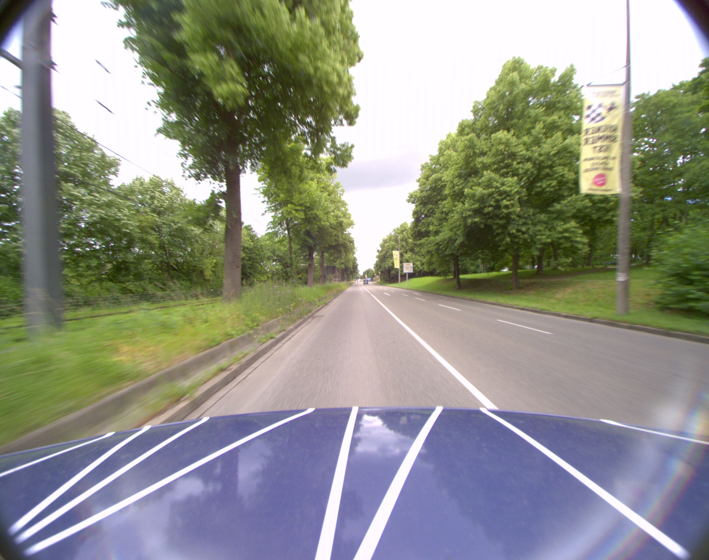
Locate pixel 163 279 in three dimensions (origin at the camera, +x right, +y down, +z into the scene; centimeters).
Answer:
(-1969, -38, 2547)

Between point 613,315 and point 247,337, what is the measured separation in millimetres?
12528

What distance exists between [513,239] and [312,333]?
45.0 ft

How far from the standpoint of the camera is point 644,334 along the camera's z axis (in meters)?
6.96

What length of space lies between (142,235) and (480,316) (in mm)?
27682

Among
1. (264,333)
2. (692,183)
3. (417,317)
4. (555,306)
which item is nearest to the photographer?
(264,333)

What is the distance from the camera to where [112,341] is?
4554mm

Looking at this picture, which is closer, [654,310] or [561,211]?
[654,310]

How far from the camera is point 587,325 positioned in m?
8.61

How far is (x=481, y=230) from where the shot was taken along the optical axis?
18.0m

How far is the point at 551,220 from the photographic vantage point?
47.9 ft

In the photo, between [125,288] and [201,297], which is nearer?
[125,288]

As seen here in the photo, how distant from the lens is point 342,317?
11.3 m

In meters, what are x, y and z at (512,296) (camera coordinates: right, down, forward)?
(10.54, 0.93, 16.81)

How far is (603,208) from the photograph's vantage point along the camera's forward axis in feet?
45.0

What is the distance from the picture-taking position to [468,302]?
1721 centimetres

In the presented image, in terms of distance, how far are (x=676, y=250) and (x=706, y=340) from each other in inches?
163

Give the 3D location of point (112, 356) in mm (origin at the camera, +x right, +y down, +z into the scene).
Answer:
(-3703, 1117, 3791)

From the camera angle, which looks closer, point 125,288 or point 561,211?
point 561,211

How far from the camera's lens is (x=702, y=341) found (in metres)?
5.82

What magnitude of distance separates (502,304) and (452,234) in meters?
7.69

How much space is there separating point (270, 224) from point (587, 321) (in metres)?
15.4

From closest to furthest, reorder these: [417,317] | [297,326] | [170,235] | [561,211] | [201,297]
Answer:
1. [297,326]
2. [417,317]
3. [561,211]
4. [170,235]
5. [201,297]
